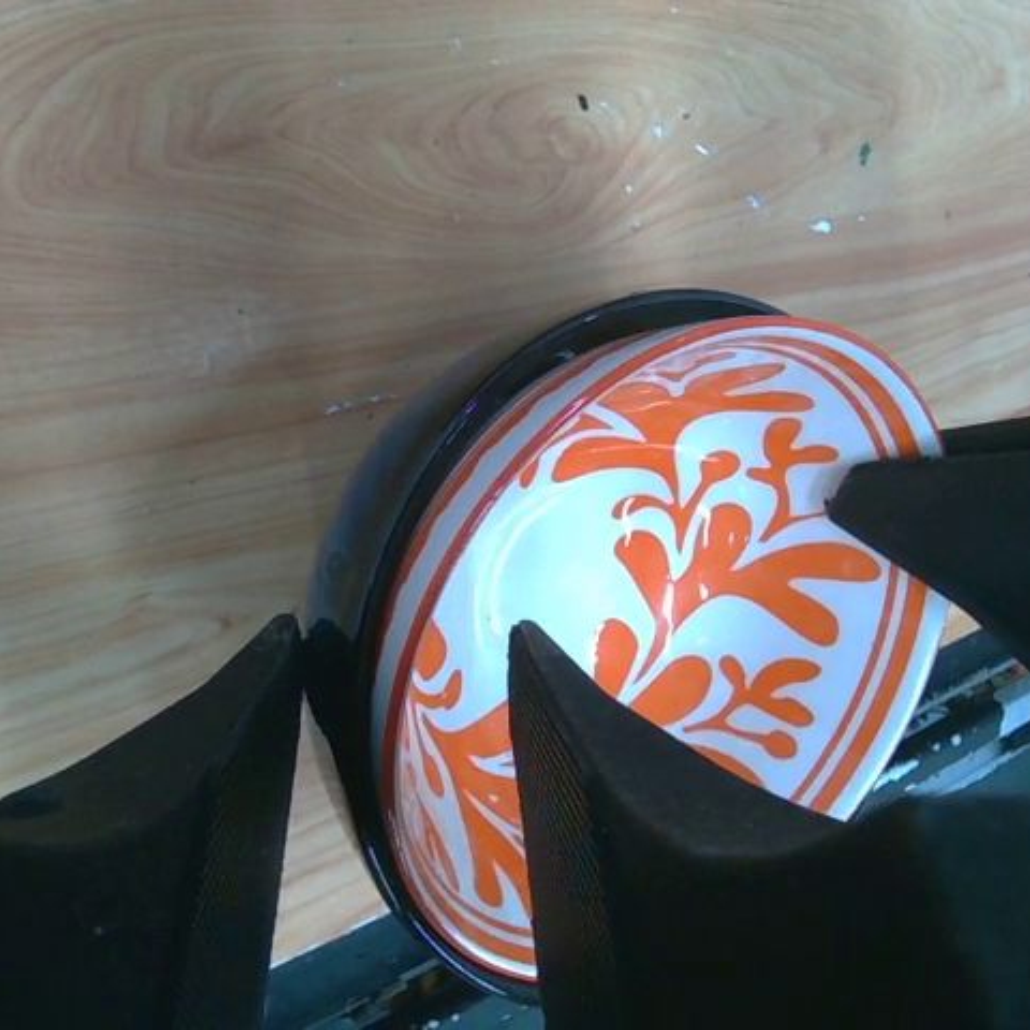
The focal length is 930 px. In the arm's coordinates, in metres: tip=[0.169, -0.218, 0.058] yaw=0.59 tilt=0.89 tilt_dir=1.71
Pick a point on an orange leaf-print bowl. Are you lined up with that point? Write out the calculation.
Orange leaf-print bowl: pixel (623, 524)
Going straight down, the gripper lands at: (293, 590)
Error right in the picture ≈ 0.051 m
Error up in the picture ≈ 0.017 m
Picture right, in the arm's axes = (cos(yaw), sin(yaw)) = (cos(0.59), sin(0.59)) = (0.831, 0.556)
Picture up, in the arm's axes = (-sin(yaw), cos(yaw)) = (-0.556, 0.831)
Move = error right × picture right + error up × picture up = 0.051 × (0.831, 0.556) + 0.017 × (-0.556, 0.831) = (0.033, 0.042) m
Target = tip + move = (0.169, -0.218) + (0.033, 0.042) = (0.202, -0.176) m
Distance to move = √(0.033² + 0.042²) = 0.053 m
Lined up (within 0.02 m)? 0.053 ≥ 0.02, so no
